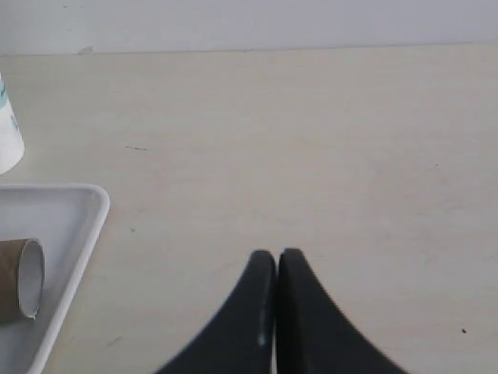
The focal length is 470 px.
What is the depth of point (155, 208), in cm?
38.1
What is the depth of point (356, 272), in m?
0.323
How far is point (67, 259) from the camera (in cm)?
33.7
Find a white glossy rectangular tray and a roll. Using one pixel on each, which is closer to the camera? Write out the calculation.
White glossy rectangular tray: at (64, 215), depth: about 37.5 cm
Roll: at (10, 265), depth: about 26.9 cm
Compare the depths: 26.9 < 37.5
Answer: roll
